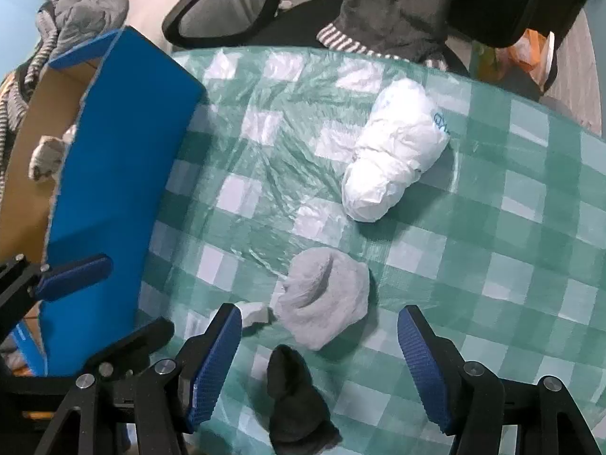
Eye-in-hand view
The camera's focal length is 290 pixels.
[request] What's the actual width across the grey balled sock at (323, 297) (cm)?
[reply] 6.3 cm
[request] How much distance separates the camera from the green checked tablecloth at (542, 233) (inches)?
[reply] 6.4 in
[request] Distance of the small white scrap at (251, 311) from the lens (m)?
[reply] 0.198 m
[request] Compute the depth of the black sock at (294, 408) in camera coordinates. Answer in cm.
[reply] 16.6 cm
